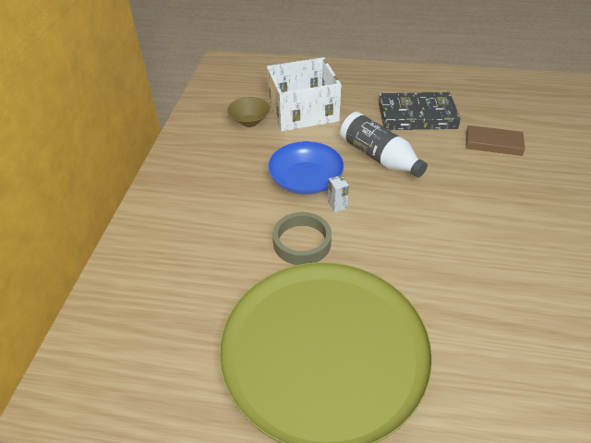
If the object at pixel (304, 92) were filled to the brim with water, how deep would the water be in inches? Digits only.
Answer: 3.1
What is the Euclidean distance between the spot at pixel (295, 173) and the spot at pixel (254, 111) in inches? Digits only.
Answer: 8.3
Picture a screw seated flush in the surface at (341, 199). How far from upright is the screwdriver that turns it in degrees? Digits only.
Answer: 90
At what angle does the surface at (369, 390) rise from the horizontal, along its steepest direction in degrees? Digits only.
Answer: 0
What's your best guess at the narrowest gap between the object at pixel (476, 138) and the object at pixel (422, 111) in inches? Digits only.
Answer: 0.7
